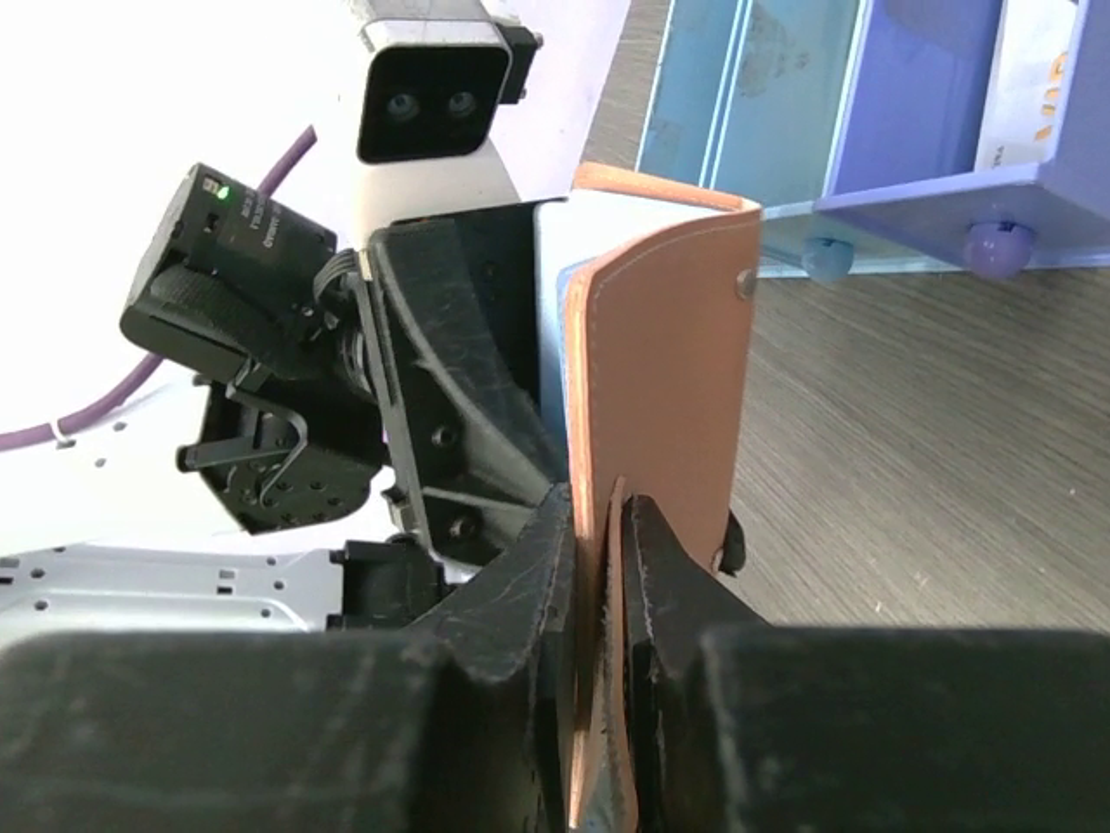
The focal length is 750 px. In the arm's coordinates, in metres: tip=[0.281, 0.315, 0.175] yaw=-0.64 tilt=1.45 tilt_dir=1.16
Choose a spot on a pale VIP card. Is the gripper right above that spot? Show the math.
Pale VIP card: at (1034, 33)
Where the gripper would land: (1077, 588)
Gap right in the picture ≈ 0.047 m, after correcting for the viewing angle (in raw pixels, the point is left of the landing spot)
Gap up in the picture ≈ 0.167 m
Picture right, in the arm's axes = (cos(yaw), sin(yaw)) = (cos(-0.64), sin(-0.64)) = (0.802, -0.597)
Picture up, in the arm's axes = (-sin(yaw), cos(yaw)) = (0.597, 0.802)
Move = gap right × picture right + gap up × picture up = 0.047 × (0.802, -0.597) + 0.167 × (0.597, 0.802) = (0.137, 0.106) m
New position = tip + move = (0.281, 0.315) + (0.137, 0.106) = (0.418, 0.421) m
Length of the move = √(0.137² + 0.106²) = 0.173 m
Lined up (within 0.02 m)? 0.173 ≥ 0.02, so no
